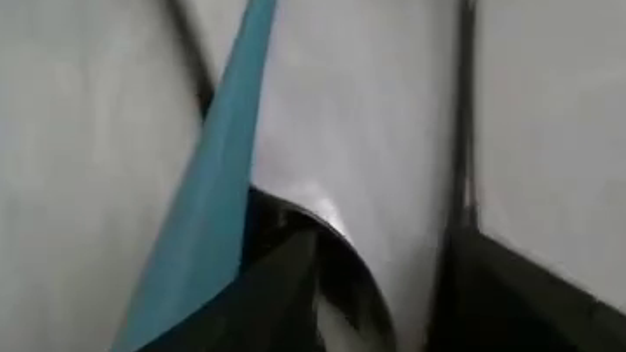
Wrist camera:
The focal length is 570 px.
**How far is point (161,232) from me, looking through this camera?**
111 millimetres

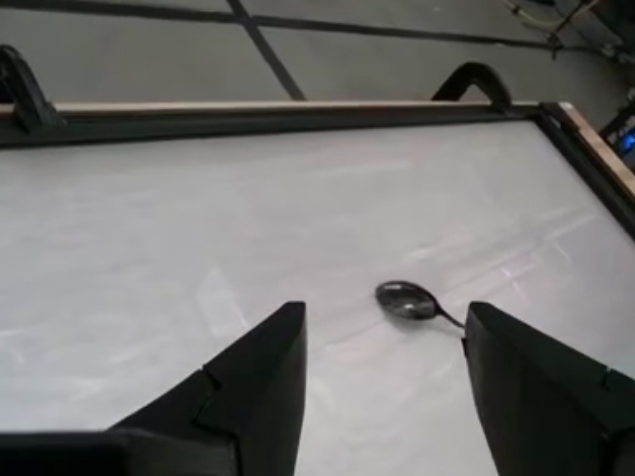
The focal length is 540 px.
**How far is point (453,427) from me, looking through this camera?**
400 millimetres

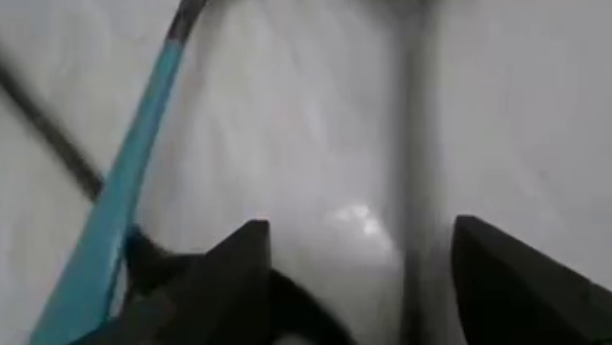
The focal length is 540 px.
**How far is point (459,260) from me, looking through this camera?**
98 millimetres

